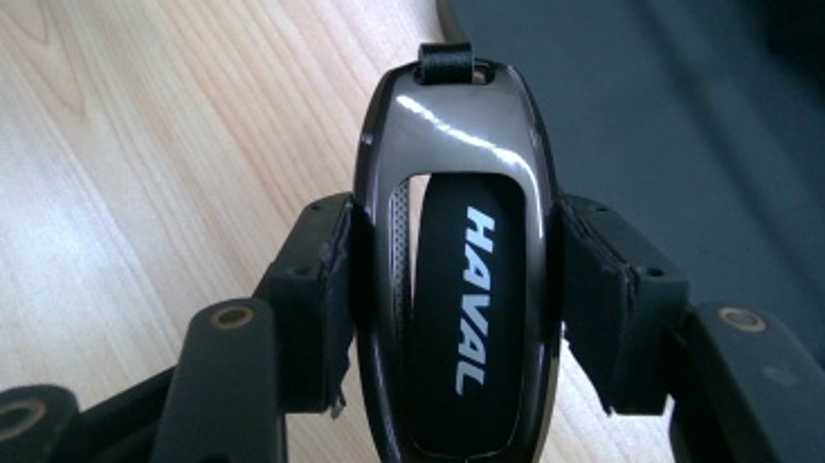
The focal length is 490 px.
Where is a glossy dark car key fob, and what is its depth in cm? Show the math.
Position in the image: (457, 300)
Edges: (358, 258), (547, 258)
Apparent span = 547 - 358 = 189 px
True span ~ 3.2 cm
Distance = focal length * true span / apparent span = 490 * 3.2 / 189 = 8.3 cm
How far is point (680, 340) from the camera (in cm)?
6.6
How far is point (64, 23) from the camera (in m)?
0.233
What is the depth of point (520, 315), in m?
0.083
